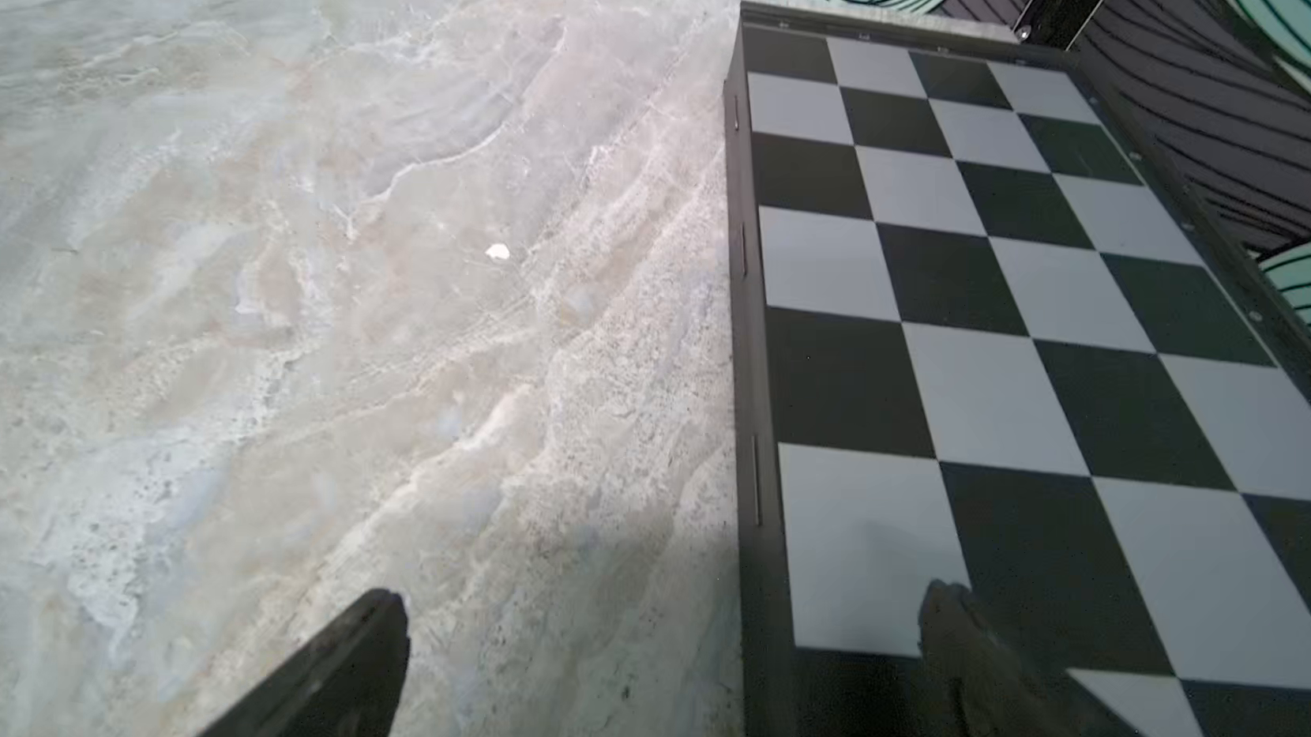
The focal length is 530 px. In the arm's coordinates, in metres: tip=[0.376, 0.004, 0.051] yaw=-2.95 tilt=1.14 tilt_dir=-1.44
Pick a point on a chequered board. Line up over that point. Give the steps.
Chequered board: pixel (988, 302)
Going straight down, the gripper lands at: (633, 655)
Error right in the image ≈ 0.101 m
Error up in the image ≈ 0.082 m
Image right, in the arm's axes = (cos(yaw), sin(yaw)) = (cos(-2.95), sin(-2.95)) = (-0.982, -0.190)
Image up, in the arm's axes = (-sin(yaw), cos(yaw)) = (0.190, -0.982)
Move = error right × image right + error up × image up = 0.101 × (-0.982, -0.190) + 0.082 × (0.190, -0.982) = (-0.084, -0.100) m
New position = tip + move = (0.376, 0.004) + (-0.084, -0.100) = (0.292, -0.096) m
Distance to move = √((-0.084)² + (-0.100)²) = 0.131 m
Lined up before moving (within 0.02 m)? 0.131 ≥ 0.02, so no
